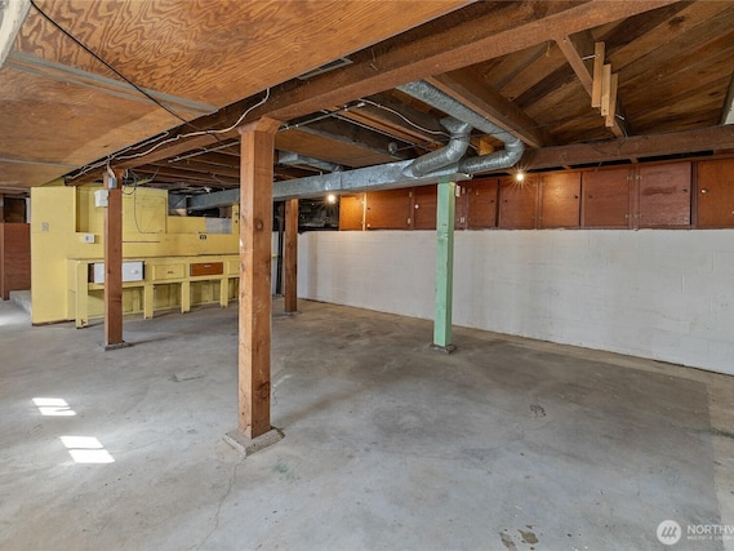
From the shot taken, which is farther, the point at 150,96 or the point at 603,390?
the point at 603,390

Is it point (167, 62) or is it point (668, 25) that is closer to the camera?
point (167, 62)

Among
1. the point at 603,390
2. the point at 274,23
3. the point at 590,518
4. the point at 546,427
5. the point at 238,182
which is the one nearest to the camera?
the point at 274,23

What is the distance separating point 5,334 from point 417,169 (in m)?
4.91

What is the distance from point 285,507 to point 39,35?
196 centimetres

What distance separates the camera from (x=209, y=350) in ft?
12.8

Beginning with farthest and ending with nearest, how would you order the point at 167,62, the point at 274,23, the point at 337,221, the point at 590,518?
the point at 337,221 → the point at 590,518 → the point at 167,62 → the point at 274,23

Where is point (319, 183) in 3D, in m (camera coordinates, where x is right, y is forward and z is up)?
(-0.59, 4.66, 1.13)

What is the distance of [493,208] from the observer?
5.15 meters

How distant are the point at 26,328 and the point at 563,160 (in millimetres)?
6210

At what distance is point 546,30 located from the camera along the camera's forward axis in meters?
1.22

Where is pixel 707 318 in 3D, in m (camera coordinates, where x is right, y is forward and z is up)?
(3.32, 3.75, -0.42)

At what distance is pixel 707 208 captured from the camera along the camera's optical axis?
3779mm

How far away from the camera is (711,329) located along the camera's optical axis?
3.73 metres

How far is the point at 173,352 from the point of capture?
3.77 m

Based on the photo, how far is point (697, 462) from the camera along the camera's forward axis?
82.5 inches

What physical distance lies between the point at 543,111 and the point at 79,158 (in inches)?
143

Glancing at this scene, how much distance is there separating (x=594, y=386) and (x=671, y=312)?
151 cm

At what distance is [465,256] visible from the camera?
5.40m

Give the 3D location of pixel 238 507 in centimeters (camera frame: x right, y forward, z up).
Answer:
(-56, 164, -101)

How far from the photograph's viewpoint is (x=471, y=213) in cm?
536

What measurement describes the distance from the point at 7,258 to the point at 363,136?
6851 mm

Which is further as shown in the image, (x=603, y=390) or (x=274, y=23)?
(x=603, y=390)
